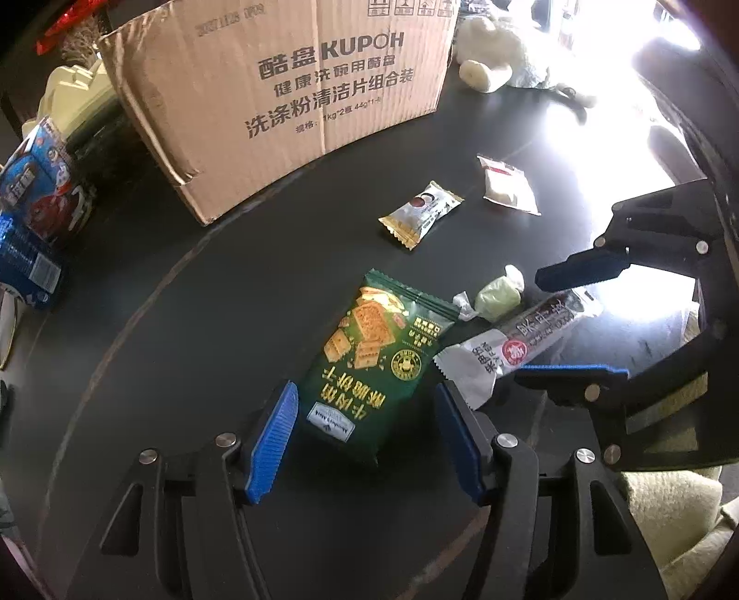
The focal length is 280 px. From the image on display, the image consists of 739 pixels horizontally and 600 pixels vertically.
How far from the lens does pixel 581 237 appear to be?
17.1 cm

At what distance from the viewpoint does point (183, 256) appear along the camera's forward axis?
0.160 metres

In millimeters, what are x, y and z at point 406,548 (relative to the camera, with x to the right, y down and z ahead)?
(20, 117, 105)

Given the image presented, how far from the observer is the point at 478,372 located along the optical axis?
124 millimetres

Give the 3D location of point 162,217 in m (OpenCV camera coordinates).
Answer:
(-0.161, -0.076, 0.173)

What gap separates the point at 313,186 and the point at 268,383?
5.15 inches

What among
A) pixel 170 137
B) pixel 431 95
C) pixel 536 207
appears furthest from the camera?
pixel 431 95

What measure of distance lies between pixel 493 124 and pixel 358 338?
0.255m

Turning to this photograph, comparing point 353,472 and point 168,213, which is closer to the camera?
point 353,472

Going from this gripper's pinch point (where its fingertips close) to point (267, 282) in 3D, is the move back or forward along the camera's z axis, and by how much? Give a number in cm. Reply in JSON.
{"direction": "forward", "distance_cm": 2.3}

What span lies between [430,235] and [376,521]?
0.161 m

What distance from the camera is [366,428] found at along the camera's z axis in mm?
116

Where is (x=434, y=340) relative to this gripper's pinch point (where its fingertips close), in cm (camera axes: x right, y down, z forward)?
(3.3, -2.2, 0.2)

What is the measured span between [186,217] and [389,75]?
7.12 inches

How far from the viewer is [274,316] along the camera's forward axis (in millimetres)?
146

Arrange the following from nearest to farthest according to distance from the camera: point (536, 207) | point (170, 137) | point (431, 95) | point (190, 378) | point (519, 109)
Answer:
point (170, 137) → point (190, 378) → point (536, 207) → point (431, 95) → point (519, 109)

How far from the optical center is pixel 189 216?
0.172 m

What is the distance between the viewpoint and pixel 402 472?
0.393 ft

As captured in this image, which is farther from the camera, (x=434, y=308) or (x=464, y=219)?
(x=464, y=219)

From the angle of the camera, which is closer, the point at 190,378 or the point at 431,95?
the point at 190,378

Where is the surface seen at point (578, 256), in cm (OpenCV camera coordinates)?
(11.3, -3.1, 11.9)

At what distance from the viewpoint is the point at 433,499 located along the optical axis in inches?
4.50

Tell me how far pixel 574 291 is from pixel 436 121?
19.1 centimetres

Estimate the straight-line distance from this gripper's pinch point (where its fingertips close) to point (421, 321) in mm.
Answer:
42

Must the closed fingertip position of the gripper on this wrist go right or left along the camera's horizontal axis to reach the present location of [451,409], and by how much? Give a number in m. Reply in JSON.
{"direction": "right", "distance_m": 0.032}

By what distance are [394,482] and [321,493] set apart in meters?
0.035

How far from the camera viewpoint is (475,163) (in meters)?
0.192
